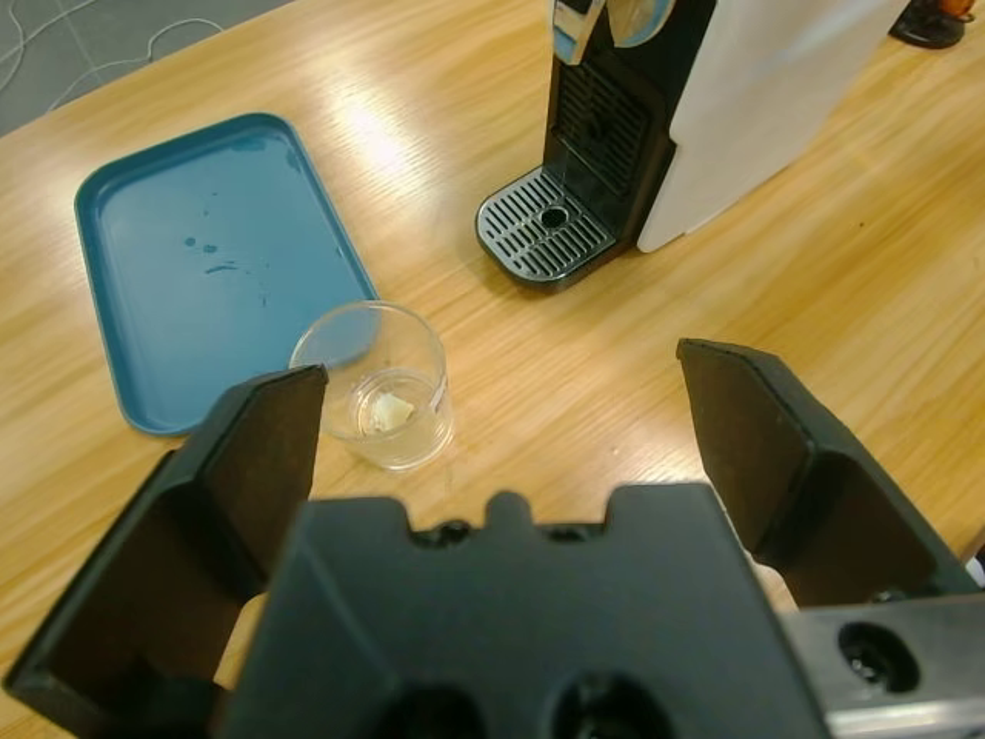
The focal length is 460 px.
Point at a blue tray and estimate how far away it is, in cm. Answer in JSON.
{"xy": [217, 247], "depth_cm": 33.1}
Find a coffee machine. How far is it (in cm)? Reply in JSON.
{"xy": [685, 100], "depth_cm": 21.2}
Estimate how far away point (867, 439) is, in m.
0.294
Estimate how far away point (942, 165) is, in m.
0.376
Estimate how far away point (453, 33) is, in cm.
41.6
